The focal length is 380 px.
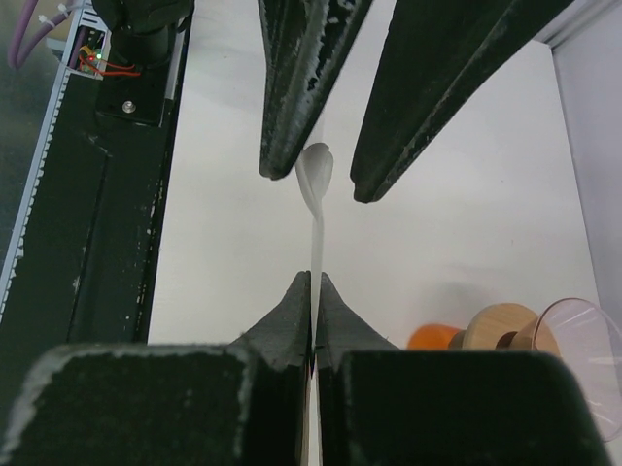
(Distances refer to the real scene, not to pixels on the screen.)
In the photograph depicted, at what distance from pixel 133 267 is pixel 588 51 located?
89.5 cm

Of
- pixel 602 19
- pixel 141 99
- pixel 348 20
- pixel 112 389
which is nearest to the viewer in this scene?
pixel 112 389

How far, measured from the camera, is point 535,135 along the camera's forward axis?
69.7 centimetres

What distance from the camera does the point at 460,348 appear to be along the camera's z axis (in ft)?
1.263

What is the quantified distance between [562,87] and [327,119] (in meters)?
0.562

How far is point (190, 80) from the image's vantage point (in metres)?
0.496

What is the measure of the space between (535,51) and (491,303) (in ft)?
1.804

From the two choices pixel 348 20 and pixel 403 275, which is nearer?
pixel 348 20

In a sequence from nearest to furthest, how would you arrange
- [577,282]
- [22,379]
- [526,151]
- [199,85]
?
[22,379] < [199,85] < [577,282] < [526,151]

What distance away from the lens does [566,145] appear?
72.1 centimetres

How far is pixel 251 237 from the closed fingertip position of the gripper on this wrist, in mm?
327

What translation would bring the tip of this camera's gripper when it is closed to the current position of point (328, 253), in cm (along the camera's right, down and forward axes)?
(1.8, 0.7, 34.6)

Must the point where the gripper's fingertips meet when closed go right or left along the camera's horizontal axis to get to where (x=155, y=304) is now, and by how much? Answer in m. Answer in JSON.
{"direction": "left", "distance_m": 0.173}

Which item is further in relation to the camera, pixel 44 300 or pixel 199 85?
pixel 199 85

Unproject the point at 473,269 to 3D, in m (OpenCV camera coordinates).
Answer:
(0.237, 0.051, 0.567)

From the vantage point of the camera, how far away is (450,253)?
1.836 ft

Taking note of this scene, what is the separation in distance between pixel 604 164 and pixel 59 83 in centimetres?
85.8

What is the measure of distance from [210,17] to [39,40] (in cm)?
21.2

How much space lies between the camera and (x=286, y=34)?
77 mm

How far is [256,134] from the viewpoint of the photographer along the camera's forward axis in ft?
1.661

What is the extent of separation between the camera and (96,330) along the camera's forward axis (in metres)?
0.385

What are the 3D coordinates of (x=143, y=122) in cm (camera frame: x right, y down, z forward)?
(-20.7, -13.5, 45.5)

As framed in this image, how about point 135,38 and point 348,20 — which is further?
point 135,38

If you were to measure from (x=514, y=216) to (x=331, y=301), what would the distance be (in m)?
0.613

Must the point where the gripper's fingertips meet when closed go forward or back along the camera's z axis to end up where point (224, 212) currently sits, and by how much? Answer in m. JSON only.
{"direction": "forward", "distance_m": 0.315}

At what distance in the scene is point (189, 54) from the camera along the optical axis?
505 millimetres

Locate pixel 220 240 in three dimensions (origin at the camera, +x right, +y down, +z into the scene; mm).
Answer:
(-114, 6, 454)
